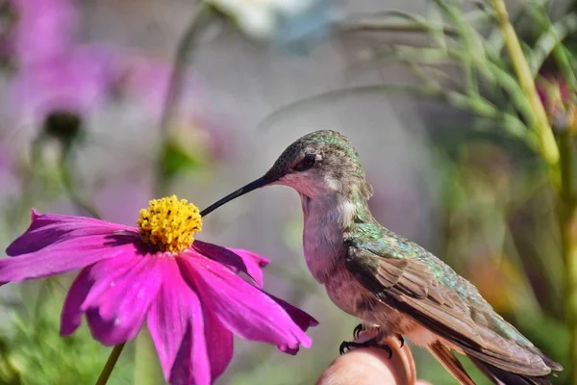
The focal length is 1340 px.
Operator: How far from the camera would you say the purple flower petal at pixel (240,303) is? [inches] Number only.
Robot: 11.0
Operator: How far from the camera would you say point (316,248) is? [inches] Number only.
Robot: 13.1
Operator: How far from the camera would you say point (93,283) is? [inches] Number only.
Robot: 10.9
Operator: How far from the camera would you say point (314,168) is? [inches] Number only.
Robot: 13.4
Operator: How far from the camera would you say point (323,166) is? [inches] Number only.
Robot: 13.5
